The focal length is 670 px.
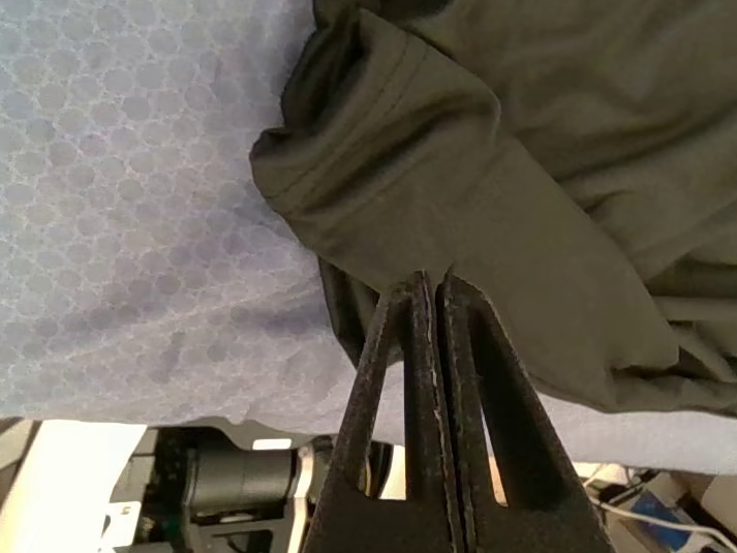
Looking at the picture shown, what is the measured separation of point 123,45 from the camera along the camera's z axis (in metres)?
0.17

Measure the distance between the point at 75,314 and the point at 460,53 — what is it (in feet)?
0.45

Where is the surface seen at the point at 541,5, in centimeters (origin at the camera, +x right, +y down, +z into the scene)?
(5.2, -8.2, 20.8)

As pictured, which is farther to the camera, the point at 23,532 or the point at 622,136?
the point at 23,532

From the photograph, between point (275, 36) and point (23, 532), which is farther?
point (23, 532)

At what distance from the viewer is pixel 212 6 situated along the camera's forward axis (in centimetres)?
17.3

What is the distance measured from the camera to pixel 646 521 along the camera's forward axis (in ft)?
4.60

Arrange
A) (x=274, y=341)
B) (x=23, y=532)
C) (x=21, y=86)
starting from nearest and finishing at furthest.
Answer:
(x=21, y=86)
(x=274, y=341)
(x=23, y=532)

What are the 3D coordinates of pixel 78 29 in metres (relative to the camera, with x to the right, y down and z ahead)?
(-0.069, -0.059, 0.164)

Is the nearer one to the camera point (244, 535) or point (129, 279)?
point (129, 279)

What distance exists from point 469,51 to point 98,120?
0.349 ft

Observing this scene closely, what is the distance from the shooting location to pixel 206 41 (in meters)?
0.18

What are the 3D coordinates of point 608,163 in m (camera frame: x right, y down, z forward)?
(0.086, -0.040, 0.243)

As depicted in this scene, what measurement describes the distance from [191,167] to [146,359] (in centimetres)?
7.0

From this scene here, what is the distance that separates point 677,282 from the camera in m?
0.29

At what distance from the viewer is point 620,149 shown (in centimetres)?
24.4

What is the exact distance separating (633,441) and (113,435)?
18.15 inches

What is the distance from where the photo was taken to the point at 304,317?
232 mm

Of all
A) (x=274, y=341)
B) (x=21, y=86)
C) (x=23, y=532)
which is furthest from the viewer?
(x=23, y=532)

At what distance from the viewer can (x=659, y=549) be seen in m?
1.35

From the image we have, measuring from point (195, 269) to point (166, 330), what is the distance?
2.6 cm

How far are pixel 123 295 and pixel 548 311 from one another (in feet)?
0.48

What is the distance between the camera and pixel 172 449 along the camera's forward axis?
0.75 metres
